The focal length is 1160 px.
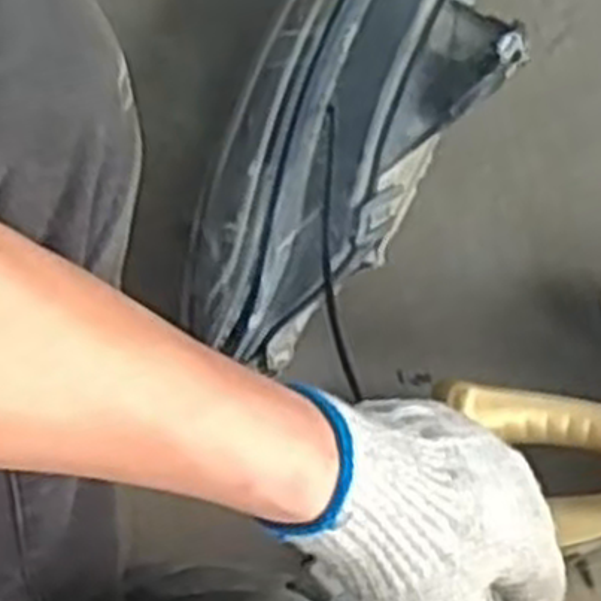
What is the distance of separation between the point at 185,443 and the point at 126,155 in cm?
10.8

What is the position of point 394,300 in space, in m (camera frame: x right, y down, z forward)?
(0.063, 0.000, 0.784)

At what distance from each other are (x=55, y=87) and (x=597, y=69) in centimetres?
59.5

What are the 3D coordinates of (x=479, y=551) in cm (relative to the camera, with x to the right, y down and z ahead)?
(6.4, 9.0, 42.2)

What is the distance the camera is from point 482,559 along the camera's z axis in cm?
42.2

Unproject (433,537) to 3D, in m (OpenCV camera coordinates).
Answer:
(0.047, 0.084, 0.413)

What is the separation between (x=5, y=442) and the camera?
1.112 ft

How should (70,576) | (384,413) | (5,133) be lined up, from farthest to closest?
(70,576)
(384,413)
(5,133)

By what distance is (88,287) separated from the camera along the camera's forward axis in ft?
1.17

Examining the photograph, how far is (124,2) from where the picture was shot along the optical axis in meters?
0.86

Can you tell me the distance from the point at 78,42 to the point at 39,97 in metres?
0.03

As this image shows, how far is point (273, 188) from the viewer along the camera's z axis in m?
0.71

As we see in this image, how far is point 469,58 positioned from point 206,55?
21.4 centimetres

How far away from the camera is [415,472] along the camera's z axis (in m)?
0.42

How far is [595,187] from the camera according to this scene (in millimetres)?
839

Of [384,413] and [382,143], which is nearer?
[384,413]

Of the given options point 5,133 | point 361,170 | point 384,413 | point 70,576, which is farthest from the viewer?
point 361,170

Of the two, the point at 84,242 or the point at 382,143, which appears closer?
the point at 84,242

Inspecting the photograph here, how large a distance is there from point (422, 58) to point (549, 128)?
0.585 feet

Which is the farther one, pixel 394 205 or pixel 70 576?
pixel 394 205

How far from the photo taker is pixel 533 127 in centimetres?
84.1

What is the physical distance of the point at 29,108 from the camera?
0.36 metres

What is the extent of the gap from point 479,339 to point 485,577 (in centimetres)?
38.5
